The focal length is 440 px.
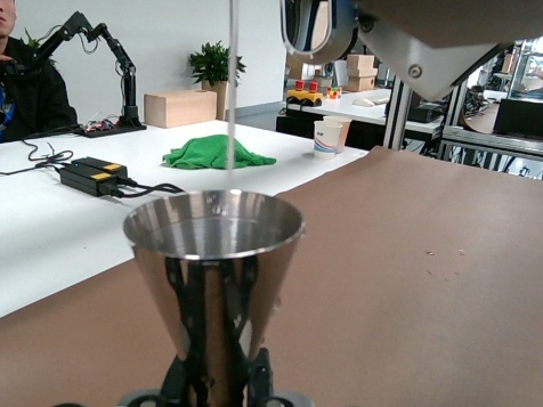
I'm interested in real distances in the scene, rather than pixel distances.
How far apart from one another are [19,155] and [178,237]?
978 millimetres

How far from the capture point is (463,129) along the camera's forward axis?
5.377ft

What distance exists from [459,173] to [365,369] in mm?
784

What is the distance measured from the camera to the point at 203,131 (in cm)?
130.6

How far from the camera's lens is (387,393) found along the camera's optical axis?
36.1 centimetres

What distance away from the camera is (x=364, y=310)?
473 mm

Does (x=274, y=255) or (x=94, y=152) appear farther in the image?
(x=94, y=152)

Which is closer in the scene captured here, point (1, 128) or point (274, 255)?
point (274, 255)

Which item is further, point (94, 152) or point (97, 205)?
point (94, 152)

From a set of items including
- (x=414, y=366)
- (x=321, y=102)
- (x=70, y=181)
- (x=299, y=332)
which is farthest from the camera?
(x=321, y=102)

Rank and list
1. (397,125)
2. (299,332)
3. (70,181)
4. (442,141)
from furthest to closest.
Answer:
1. (442,141)
2. (397,125)
3. (70,181)
4. (299,332)

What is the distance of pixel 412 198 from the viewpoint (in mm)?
846

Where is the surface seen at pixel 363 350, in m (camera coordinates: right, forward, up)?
(0.085, 0.411, -0.137)

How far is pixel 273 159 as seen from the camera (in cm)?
103.7

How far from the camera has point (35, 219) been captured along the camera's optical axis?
63.9cm

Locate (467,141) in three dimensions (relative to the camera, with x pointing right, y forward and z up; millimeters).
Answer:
(697, 1617, 218)

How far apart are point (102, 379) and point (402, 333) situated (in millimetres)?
284

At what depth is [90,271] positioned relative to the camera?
1.676ft

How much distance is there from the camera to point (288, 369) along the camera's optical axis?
37.6 centimetres

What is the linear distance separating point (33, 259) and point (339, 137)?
0.795m

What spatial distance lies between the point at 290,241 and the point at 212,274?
0.021 metres

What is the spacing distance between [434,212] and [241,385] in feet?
2.348

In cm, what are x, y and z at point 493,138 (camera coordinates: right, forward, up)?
(76.8, 157.4, 22.4)
